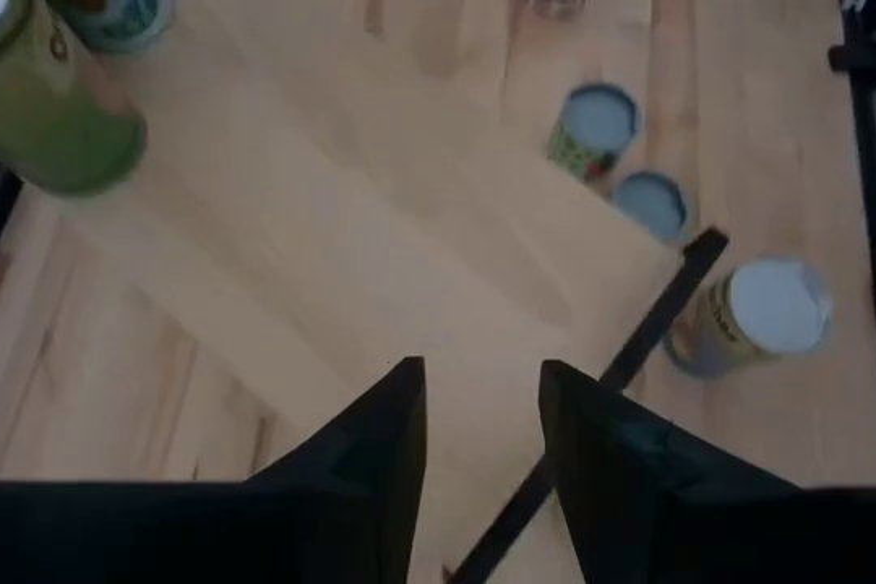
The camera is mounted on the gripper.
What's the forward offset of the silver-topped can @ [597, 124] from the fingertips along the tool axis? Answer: That'd be 34.3 cm.
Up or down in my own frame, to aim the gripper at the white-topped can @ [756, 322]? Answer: Go down.
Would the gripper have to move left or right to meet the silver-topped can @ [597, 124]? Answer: For the silver-topped can @ [597, 124], it's right.
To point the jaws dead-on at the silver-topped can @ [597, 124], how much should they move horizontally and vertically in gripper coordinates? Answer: You'd move 11.0 cm right and 4.3 cm up.
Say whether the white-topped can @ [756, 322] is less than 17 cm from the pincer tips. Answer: no
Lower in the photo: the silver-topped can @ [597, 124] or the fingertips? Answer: The fingertips are lower in the photo.
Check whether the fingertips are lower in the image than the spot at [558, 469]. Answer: No.
